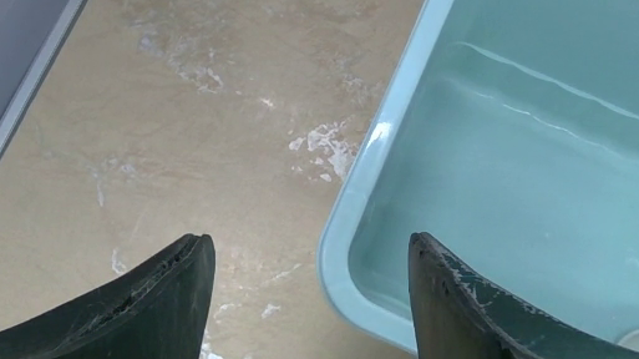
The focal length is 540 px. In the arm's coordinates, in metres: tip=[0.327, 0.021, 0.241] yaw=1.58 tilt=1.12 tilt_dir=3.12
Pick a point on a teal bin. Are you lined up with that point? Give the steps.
Teal bin: at (613, 136)
Going straight down, the gripper lands at: (304, 280)
Error right in the image ≈ 0.222 m
Error up in the image ≈ 0.102 m
Image right, in the arm's axes = (cos(yaw), sin(yaw)) = (cos(1.58), sin(1.58)) = (-0.009, 1.000)
Image up, in the arm's axes = (-sin(yaw), cos(yaw)) = (-1.000, -0.009)
Move = error right × image right + error up × image up = 0.222 × (-0.009, 1.000) + 0.102 × (-1.000, -0.009) = (-0.104, 0.221) m
New position = tip + move = (0.327, 0.021) + (-0.104, 0.221) = (0.223, 0.242) m
Length of the move = √((-0.104)² + 0.221²) = 0.244 m
Lined up (within 0.02 m)? 0.244 ≥ 0.02, so no
